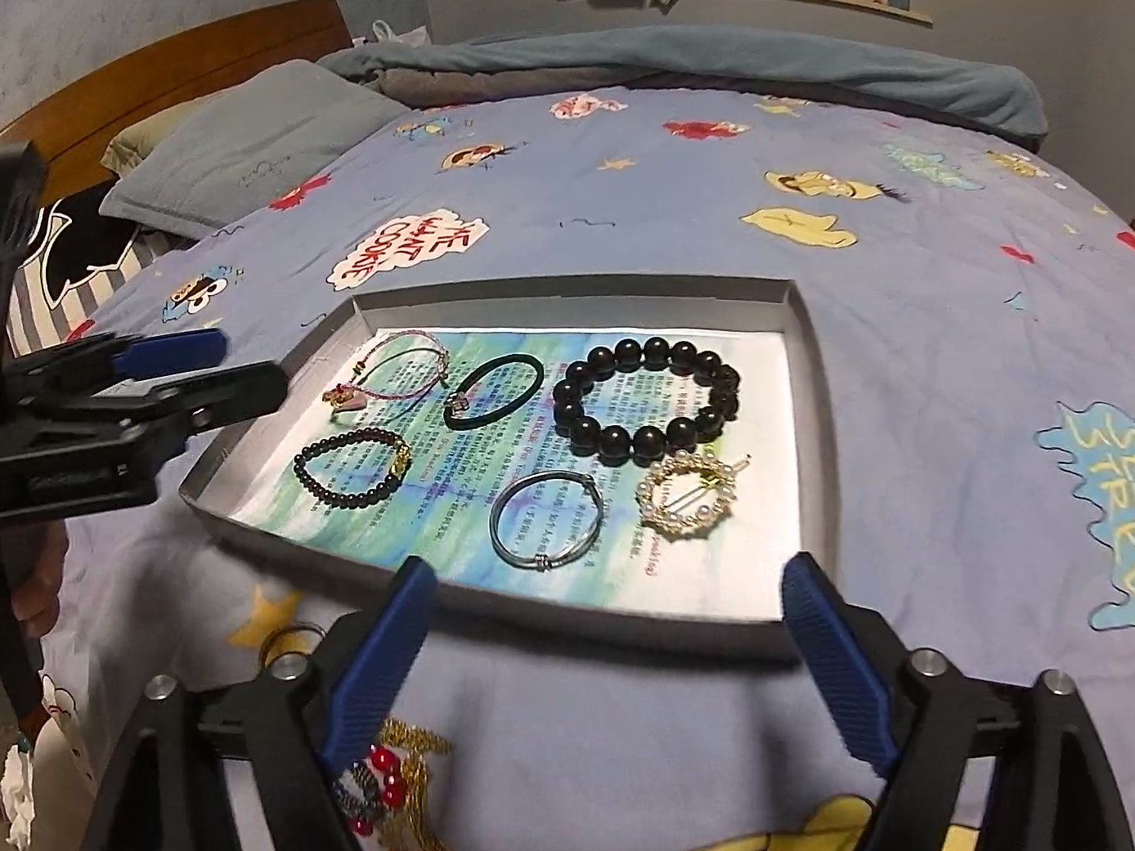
I'm curious how wide the round pearl hair clip is. Tell me briefly.
It measures about 1.6 inches.
Find the depth of the gray tray. Tell me briefly.
Somewhere near 10.4 inches.
